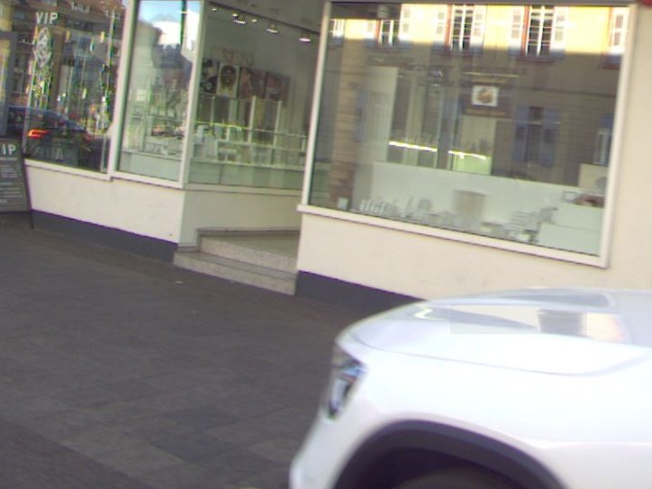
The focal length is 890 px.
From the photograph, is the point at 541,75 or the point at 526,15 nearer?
the point at 526,15

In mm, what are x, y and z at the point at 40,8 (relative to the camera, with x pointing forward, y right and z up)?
(12665, -3739, 3070)

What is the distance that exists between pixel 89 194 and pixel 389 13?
14.3ft

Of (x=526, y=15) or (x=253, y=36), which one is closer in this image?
(x=526, y=15)

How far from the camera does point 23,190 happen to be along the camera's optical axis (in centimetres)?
1111

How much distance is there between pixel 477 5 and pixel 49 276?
4.40 metres

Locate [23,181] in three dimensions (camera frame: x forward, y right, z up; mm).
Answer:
(11134, -3407, 737)

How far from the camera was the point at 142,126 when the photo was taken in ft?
33.1

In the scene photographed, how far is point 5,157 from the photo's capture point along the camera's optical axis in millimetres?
11048

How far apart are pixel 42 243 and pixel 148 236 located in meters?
1.24

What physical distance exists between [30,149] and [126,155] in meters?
3.34

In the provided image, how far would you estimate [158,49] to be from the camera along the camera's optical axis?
9.58 metres

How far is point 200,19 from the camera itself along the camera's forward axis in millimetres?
10376

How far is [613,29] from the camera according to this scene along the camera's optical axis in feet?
22.1

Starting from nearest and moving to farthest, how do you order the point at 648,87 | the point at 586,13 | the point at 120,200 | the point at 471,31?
the point at 648,87
the point at 586,13
the point at 471,31
the point at 120,200

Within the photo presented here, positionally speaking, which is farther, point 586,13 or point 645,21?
point 586,13

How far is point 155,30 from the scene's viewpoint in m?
10.0

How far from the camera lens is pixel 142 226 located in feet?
32.3

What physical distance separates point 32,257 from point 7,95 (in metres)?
2.93

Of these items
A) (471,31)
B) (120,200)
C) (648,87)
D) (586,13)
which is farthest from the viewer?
(120,200)

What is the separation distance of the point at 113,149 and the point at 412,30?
349 cm

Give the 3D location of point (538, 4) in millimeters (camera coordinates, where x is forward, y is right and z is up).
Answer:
(6609, 1631, 1786)

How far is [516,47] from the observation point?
32.3 ft
